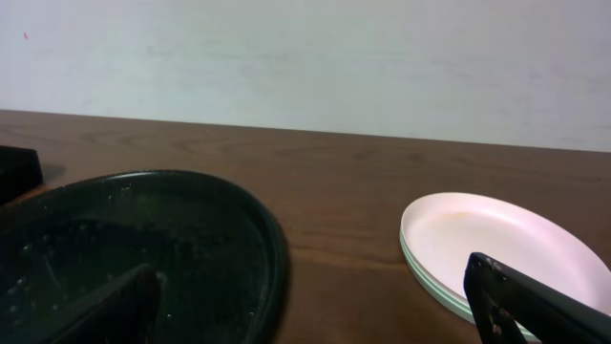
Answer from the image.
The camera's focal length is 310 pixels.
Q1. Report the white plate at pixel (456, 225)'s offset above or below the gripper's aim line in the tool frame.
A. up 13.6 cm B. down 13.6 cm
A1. B

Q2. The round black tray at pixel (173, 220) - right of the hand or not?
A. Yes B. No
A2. B

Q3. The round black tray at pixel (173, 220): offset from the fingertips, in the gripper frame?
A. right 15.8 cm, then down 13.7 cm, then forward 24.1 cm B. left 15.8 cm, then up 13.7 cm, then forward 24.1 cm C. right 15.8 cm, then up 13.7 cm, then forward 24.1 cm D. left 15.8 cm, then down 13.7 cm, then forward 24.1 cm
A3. D

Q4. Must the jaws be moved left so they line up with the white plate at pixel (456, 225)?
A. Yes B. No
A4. B

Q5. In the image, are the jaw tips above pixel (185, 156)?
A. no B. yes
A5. A

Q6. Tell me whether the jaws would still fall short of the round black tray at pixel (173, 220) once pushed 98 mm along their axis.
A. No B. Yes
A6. B

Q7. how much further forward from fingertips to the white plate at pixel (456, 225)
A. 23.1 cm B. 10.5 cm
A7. A

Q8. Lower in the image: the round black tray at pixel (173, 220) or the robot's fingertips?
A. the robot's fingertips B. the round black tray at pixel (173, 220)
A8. A

